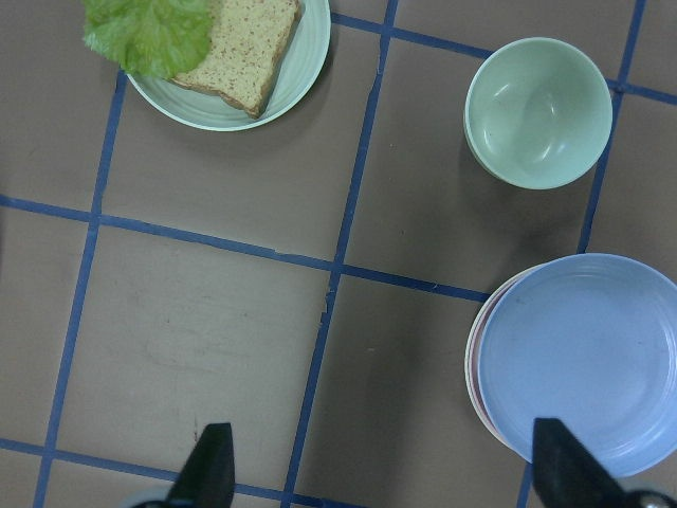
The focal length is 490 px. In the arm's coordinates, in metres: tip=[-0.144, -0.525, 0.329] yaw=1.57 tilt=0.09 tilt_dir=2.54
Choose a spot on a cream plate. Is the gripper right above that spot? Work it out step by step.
Cream plate: pixel (191, 108)
Going straight down, the gripper lands at: (338, 301)
Error right in the image: about -0.139 m
Error up in the image: about 0.189 m
Image right, in the arm's axes = (cos(yaw), sin(yaw)) = (cos(1.57), sin(1.57)) = (0.001, 1.000)
Image up, in the arm's axes = (-sin(yaw), cos(yaw)) = (-1.000, 0.001)
Move = error right * image right + error up * image up = -0.139 * (0.001, 1.000) + 0.189 * (-1.000, 0.001) = (-0.189, -0.139) m
New position = tip + move = (-0.144, -0.525) + (-0.189, -0.139) = (-0.333, -0.664) m
Length of the move = sqrt((-0.189)^2 + (-0.139)^2) = 0.235 m
Lined up (within 0.02 m)? 0.235 >= 0.02, so no
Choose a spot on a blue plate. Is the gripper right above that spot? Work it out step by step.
Blue plate: pixel (579, 346)
Going straight down, the gripper lands at: (338, 301)
Error right in the image: about 0.246 m
Error up in the image: about -0.050 m
Image right, in the arm's axes = (cos(yaw), sin(yaw)) = (cos(1.57), sin(1.57)) = (0.001, 1.000)
Image up, in the arm's axes = (-sin(yaw), cos(yaw)) = (-1.000, 0.001)
Move = error right * image right + error up * image up = 0.246 * (0.001, 1.000) + (-0.050) * (-1.000, 0.001) = (0.050, 0.246) m
New position = tip + move = (-0.144, -0.525) + (0.050, 0.246) = (-0.094, -0.279) m
Length of the move = sqrt(0.050^2 + 0.246^2) = 0.251 m
Lined up (within 0.02 m)? 0.251 >= 0.02, so no
